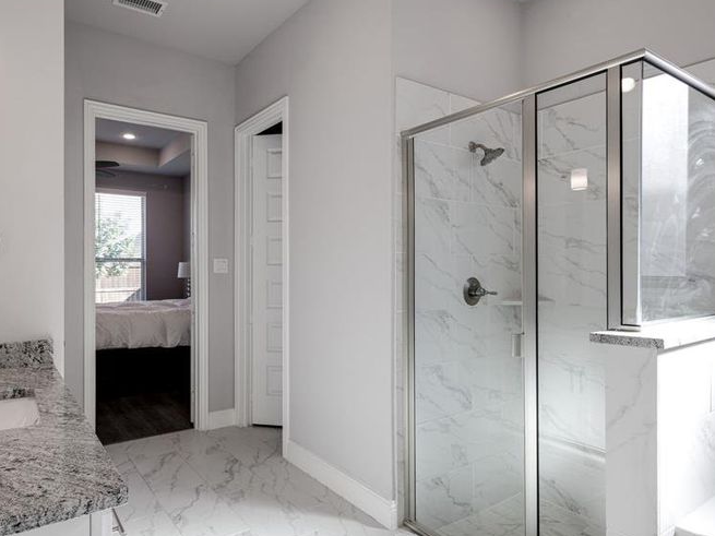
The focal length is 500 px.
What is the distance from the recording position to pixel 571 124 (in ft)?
5.91

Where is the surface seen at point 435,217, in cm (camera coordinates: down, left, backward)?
(-23, -34, -230)

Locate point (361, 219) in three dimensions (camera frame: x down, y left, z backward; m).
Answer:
(-0.24, -0.01, -2.48)

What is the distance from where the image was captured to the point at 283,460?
304 cm

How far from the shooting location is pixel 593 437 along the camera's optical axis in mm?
1832

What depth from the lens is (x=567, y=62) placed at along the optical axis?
2830mm

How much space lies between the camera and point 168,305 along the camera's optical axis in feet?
18.5

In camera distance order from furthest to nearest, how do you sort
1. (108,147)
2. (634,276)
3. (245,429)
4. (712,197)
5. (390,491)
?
(108,147)
(245,429)
(390,491)
(712,197)
(634,276)

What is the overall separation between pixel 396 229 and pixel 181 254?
19.6 ft

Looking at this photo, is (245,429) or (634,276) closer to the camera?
(634,276)

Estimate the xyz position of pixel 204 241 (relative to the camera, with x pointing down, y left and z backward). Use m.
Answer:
(-0.19, 1.10, -3.49)

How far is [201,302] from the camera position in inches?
137

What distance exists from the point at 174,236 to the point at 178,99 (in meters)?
4.45

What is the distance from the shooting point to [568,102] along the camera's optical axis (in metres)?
1.80

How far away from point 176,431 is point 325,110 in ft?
7.92

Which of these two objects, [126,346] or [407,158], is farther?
[126,346]

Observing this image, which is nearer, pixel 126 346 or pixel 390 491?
pixel 390 491

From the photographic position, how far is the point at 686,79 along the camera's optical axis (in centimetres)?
177

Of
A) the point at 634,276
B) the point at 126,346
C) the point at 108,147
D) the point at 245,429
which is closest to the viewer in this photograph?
the point at 634,276

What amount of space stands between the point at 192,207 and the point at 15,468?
2.81 meters

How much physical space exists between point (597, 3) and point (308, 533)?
2.96 m

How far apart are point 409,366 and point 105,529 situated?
164cm

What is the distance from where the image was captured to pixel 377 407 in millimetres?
2393
